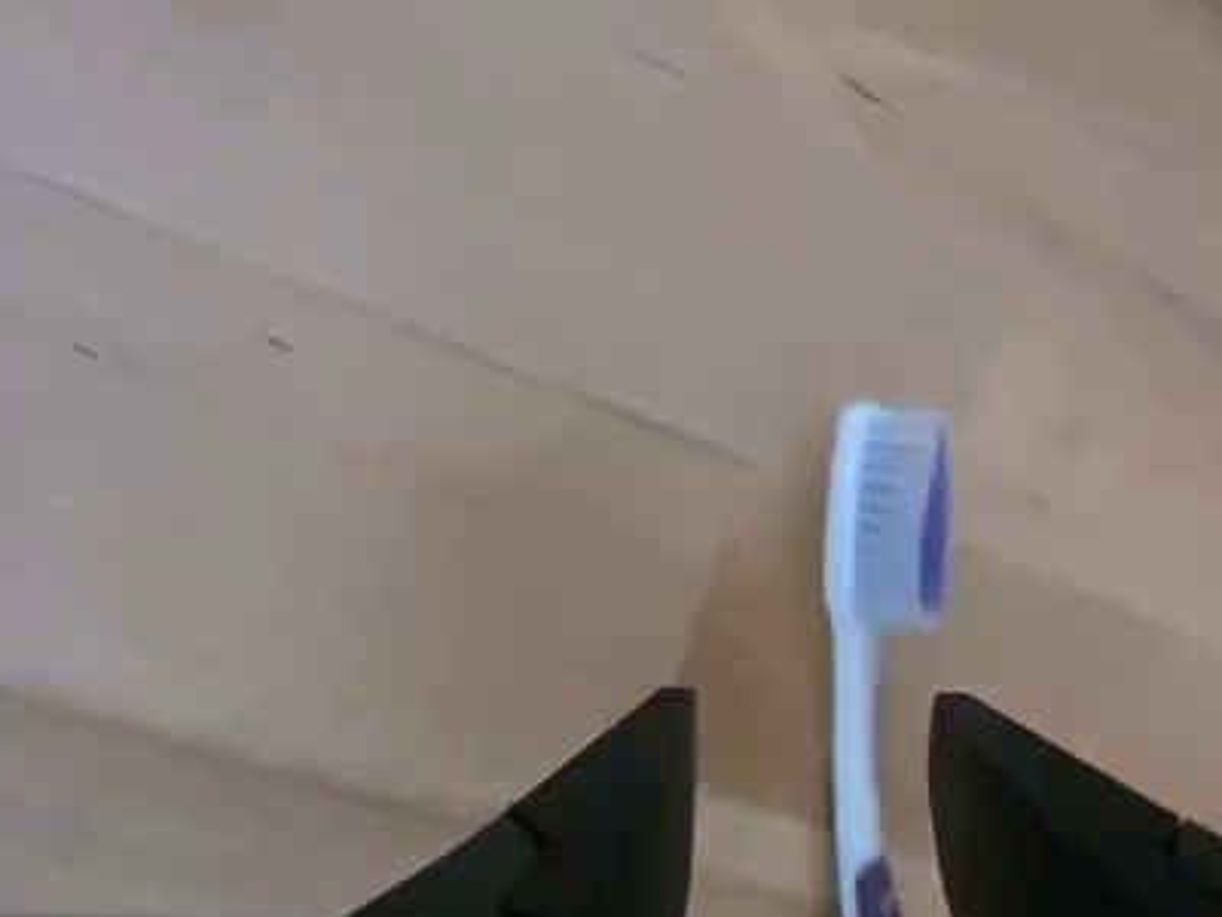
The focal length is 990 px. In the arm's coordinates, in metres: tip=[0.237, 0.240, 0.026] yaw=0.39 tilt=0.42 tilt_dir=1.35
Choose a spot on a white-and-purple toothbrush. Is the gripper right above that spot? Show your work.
White-and-purple toothbrush: at (869, 646)
Spot straight below the gripper: (728, 690)
Gap right in the picture ≈ 0.021 m
Gap up in the picture ≈ 0.006 m
Picture right, in the arm's axes = (cos(yaw), sin(yaw)) = (cos(0.39), sin(0.39)) = (0.925, 0.380)
Picture up, in the arm's axes = (-sin(yaw), cos(yaw)) = (-0.380, 0.925)
Move = gap right * picture right + gap up * picture up = 0.021 * (0.925, 0.380) + 0.006 * (-0.380, 0.925) = (0.017, 0.014) m
New position = tip + move = (0.237, 0.240) + (0.017, 0.014) = (0.254, 0.254) m
Length of the move = sqrt(0.017^2 + 0.014^2) = 0.022 m
Lined up (within 0.02 m)? 0.022 >= 0.02, so no
